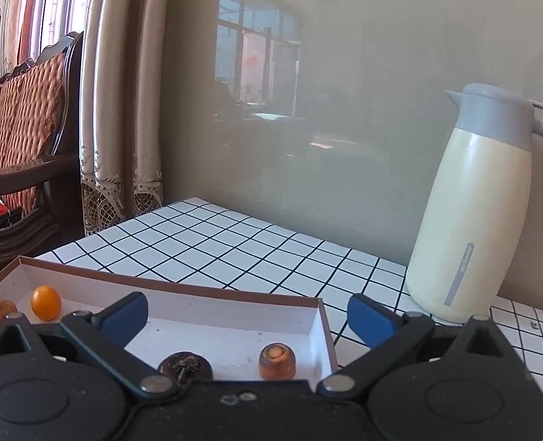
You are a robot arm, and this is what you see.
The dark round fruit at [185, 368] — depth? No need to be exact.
about 20 cm
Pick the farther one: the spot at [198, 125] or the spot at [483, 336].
the spot at [198, 125]
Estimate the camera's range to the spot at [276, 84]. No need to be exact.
about 50 cm
